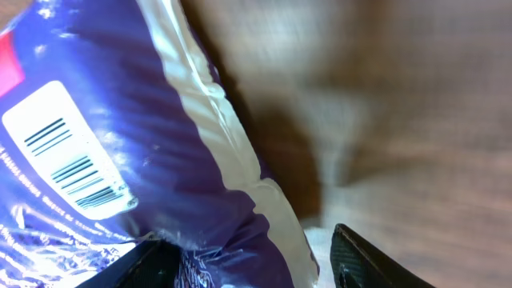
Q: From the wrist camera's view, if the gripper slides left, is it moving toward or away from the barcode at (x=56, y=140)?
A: toward
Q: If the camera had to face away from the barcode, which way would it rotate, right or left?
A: right
